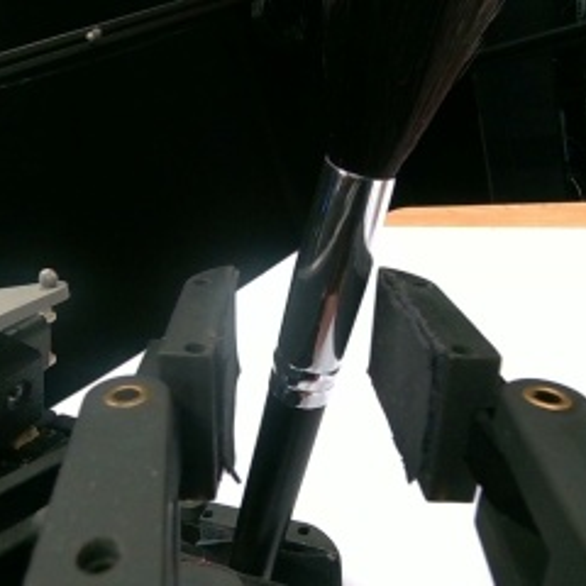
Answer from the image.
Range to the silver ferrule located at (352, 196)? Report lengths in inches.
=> 3.4 inches from the camera.
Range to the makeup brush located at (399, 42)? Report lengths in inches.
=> 2.8 inches from the camera.
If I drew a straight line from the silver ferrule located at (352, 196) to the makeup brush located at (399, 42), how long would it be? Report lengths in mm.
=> approx 24 millimetres
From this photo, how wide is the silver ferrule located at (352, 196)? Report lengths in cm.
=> I'd say 1.2 centimetres.
